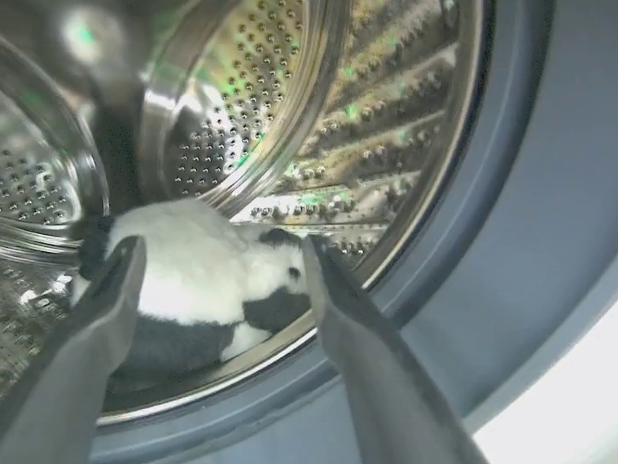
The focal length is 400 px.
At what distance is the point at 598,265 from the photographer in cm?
16.6

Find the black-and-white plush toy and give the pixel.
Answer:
(203,274)

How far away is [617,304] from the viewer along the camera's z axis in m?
0.168

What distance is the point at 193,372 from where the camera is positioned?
25.5 centimetres

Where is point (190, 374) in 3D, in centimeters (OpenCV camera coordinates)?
(-7.8, 9.5, 25.5)

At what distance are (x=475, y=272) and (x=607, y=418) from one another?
0.372 ft

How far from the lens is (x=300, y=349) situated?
253 millimetres

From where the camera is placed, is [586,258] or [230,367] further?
[230,367]

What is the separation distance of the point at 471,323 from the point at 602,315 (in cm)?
5.2

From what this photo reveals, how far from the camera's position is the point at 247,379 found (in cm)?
25.2

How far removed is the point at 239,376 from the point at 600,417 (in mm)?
198

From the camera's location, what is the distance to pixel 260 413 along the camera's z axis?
0.236 m

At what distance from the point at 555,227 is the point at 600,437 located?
0.448 ft

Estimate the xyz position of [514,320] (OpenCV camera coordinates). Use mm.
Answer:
(87, 38, 191)

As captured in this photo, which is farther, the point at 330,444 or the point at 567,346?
the point at 330,444

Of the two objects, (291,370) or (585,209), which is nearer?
(585,209)

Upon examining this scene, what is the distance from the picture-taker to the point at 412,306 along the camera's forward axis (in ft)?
0.766

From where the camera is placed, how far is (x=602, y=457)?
23.7cm
